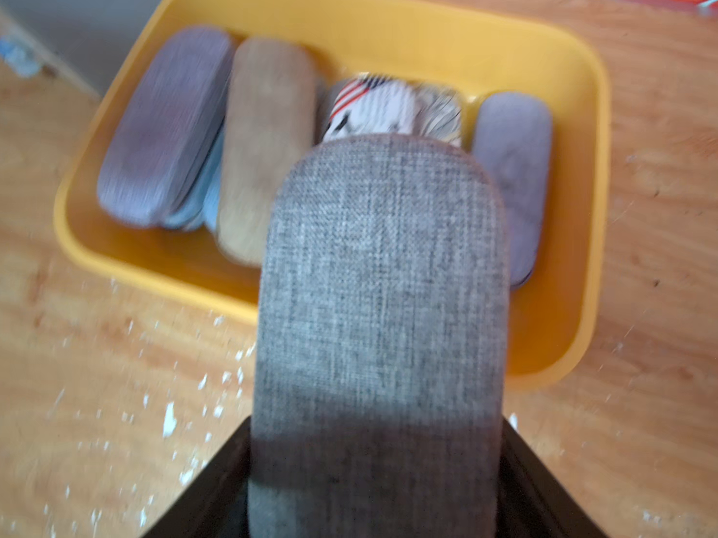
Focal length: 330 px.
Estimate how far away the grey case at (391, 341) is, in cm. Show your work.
True span ≈ 5.7 cm
Endpoints: (257, 335), (506, 347)
Span in the image = √((506 - 257)² + (347 - 335)²) = 249 px
Depth = focal length × true span / span in the image = 330 × 5.7 / 249 = 7.6 cm
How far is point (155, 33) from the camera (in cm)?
27.2
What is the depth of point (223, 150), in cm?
23.8
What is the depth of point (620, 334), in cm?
25.0
